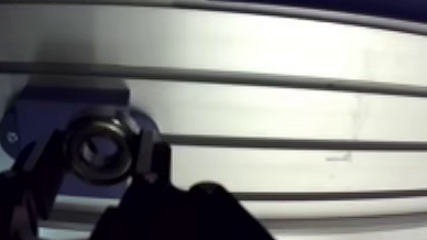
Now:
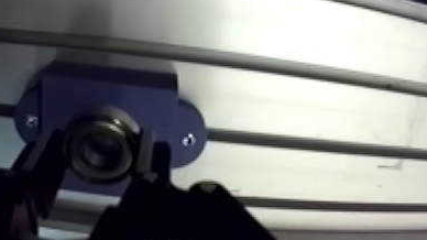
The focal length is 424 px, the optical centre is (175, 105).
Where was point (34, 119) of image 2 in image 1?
[14, 135]
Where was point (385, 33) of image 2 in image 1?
[319, 39]
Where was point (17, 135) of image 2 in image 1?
[1, 150]
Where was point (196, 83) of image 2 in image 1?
[147, 96]
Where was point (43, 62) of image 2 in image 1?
[17, 87]
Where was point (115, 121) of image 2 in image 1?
moved
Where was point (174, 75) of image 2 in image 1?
[127, 91]
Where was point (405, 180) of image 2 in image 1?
[356, 169]
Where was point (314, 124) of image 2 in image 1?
[259, 125]
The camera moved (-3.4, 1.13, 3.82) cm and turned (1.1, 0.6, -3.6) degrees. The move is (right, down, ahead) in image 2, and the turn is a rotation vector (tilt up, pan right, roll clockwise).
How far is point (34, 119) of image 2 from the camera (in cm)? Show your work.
In image 1: (14, 135)
Lens distortion: too large to triangulate
Estimated depth ≈ 24.8 cm
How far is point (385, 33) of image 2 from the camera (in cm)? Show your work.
In image 1: (319, 39)
Lens distortion: too large to triangulate
Estimated depth ≈ 23.8 cm
